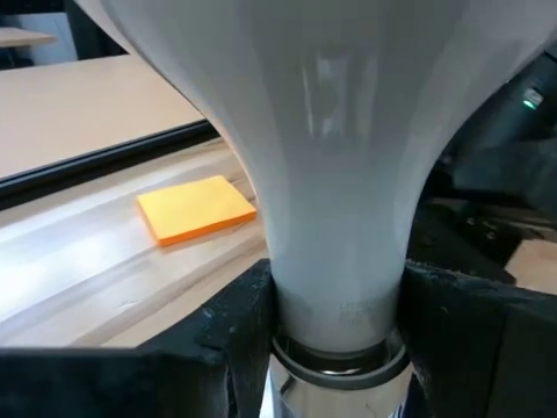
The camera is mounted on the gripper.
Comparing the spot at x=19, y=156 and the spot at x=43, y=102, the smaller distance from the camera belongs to the spot at x=19, y=156.
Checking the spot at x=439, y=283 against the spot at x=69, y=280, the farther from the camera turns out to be the spot at x=69, y=280.
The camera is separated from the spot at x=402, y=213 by 7.6 cm.
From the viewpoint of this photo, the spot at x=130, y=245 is 26.0 cm away.
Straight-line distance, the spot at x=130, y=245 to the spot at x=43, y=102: 44.5 cm.
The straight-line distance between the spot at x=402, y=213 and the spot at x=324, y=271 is 2.0 cm.
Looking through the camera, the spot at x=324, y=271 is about 8.1 cm away.
